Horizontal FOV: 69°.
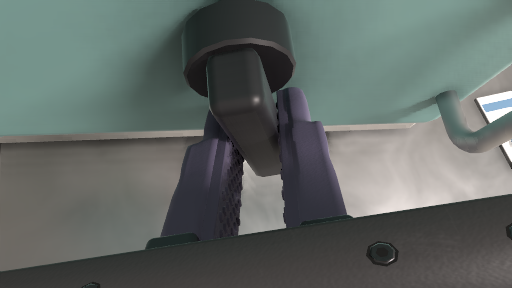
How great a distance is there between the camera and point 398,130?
31.8cm

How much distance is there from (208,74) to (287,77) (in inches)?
1.17

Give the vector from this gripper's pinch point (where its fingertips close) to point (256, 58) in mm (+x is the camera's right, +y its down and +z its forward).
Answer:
(-2, -12, -49)

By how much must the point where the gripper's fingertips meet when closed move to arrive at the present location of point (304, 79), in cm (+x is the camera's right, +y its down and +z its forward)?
(1.9, -1.6, 0.5)

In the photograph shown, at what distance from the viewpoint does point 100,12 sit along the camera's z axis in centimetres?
10.9

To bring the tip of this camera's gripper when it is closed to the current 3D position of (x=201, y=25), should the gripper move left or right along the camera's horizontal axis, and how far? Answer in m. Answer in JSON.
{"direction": "left", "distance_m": 0.017}

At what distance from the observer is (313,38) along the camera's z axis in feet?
0.431

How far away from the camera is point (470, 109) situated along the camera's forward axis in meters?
0.339

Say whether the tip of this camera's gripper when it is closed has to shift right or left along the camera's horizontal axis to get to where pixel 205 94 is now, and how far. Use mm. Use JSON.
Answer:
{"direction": "left", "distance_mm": 19}

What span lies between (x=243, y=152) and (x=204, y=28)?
0.044 metres

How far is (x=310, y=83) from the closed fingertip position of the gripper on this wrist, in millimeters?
28

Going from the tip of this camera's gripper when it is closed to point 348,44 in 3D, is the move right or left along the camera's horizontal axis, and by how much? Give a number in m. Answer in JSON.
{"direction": "right", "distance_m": 0.033}

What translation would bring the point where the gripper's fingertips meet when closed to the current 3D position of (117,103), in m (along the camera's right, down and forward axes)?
(-0.061, -0.006, 0.006)

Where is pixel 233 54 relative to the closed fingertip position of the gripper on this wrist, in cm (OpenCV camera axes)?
(-0.8, -1.3, -4.9)

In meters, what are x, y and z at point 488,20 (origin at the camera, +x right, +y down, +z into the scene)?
(0.084, -0.044, 0.133)

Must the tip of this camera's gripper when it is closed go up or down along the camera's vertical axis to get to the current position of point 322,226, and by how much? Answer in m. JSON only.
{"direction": "down", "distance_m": 0.026}

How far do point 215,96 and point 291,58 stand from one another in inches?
1.11

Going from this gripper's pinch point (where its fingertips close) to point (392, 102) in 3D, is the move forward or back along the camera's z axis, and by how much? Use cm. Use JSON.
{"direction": "forward", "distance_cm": 3.5}

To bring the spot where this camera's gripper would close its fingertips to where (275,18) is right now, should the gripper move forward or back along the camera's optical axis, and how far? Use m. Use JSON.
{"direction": "back", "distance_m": 0.042}

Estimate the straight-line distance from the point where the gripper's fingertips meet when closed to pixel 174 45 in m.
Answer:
0.045
